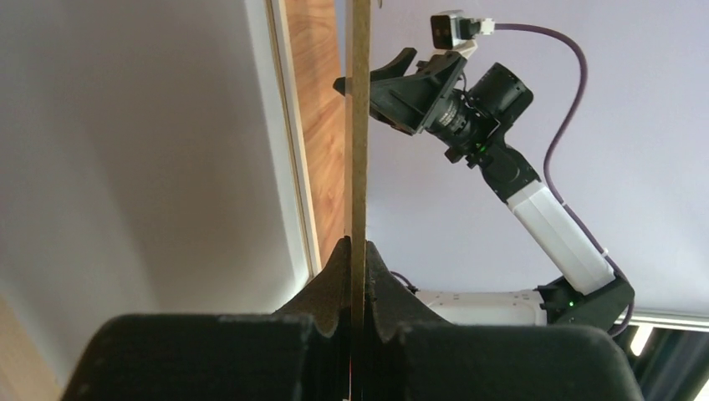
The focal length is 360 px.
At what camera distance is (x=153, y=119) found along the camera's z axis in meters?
0.230

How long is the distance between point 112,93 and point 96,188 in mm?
54

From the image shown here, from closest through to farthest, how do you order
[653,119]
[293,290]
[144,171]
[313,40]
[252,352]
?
[252,352]
[144,171]
[293,290]
[313,40]
[653,119]

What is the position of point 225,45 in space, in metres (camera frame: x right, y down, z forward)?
(-0.115, -0.134, 0.304)

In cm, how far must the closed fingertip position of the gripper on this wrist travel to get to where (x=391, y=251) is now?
80.3

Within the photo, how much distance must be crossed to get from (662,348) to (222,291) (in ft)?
10.870

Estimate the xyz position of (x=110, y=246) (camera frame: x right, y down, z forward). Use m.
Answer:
(-0.141, 0.024, 0.202)

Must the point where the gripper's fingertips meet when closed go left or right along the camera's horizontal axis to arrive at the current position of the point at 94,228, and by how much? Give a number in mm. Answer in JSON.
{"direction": "left", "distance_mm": 142}

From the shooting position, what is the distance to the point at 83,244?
0.611 ft

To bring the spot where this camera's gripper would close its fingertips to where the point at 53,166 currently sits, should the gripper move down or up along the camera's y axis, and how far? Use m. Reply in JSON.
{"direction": "up", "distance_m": 0.035}

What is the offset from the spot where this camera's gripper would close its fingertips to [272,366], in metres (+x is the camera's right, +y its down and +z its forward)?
(-0.006, -0.003, -0.118)

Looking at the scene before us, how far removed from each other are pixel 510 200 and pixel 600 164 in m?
0.376

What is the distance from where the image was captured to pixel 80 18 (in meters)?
0.182

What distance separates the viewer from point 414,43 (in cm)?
66.6

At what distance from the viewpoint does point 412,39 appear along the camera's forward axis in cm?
66.3

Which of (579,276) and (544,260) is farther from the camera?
(544,260)

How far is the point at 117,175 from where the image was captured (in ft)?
0.673

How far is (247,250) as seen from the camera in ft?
1.144

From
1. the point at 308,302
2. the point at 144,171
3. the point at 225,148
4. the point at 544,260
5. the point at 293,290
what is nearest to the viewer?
the point at 308,302

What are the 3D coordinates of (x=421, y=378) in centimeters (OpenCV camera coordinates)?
(0.5, 1.5, 3.1)

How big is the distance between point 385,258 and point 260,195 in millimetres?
628

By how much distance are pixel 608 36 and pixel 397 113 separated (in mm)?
468

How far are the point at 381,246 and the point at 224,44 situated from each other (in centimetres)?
70.3

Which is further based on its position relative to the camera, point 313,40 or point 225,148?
point 313,40

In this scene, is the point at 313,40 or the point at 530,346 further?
the point at 313,40

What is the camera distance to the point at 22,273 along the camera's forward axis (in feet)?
0.521

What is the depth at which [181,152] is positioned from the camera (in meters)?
0.256
